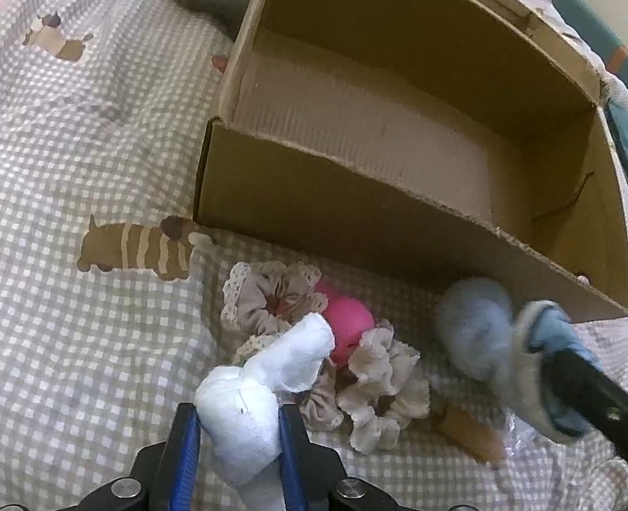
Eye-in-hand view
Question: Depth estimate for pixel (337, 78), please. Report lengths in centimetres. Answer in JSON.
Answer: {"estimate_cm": 28.1}

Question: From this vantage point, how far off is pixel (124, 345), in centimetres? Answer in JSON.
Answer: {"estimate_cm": 15.3}

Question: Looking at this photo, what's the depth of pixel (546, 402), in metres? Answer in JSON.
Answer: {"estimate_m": 0.135}

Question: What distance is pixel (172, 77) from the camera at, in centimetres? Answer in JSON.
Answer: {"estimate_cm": 25.0}

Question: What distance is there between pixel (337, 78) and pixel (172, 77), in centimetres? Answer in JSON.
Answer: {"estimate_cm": 12.3}

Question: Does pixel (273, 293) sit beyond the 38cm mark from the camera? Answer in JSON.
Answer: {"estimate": false}

